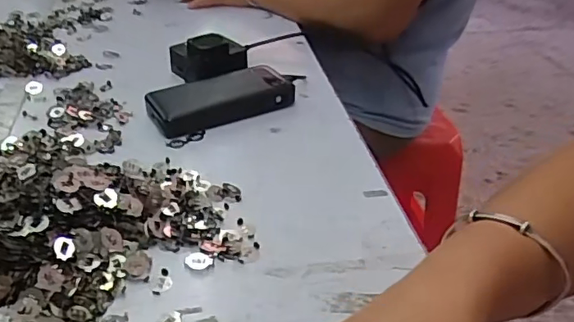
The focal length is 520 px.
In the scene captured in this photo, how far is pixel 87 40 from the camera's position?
2.511ft

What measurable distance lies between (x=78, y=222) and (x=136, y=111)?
0.772ft

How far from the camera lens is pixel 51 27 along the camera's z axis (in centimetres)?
80.4

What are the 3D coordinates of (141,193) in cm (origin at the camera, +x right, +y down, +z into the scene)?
(-12.0, 2.7, 41.8)

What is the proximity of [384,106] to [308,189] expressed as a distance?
0.486 metres

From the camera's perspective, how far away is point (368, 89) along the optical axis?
88.8 cm

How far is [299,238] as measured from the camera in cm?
41.8

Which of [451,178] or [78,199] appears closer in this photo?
[78,199]

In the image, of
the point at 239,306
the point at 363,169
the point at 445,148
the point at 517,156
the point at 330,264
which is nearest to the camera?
the point at 239,306

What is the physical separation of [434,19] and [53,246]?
0.678 meters

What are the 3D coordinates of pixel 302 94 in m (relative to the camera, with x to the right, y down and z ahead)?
(0.017, -0.077, 0.625)

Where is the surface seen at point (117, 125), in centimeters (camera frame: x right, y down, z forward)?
(-18.3, -3.8, 54.8)

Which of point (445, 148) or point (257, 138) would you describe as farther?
point (445, 148)

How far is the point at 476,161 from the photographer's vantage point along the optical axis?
76.04 inches

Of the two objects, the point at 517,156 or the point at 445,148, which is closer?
the point at 445,148

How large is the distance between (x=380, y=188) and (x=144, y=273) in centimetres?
21.9

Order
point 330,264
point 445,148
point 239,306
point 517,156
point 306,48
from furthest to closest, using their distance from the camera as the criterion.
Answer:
point 517,156 → point 445,148 → point 306,48 → point 330,264 → point 239,306

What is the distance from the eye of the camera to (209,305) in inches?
14.00

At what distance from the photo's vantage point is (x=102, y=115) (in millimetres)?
567

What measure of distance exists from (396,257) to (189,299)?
15.8cm

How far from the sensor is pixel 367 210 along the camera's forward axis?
45.1 centimetres

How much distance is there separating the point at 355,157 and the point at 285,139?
0.076m

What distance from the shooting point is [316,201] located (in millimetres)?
457
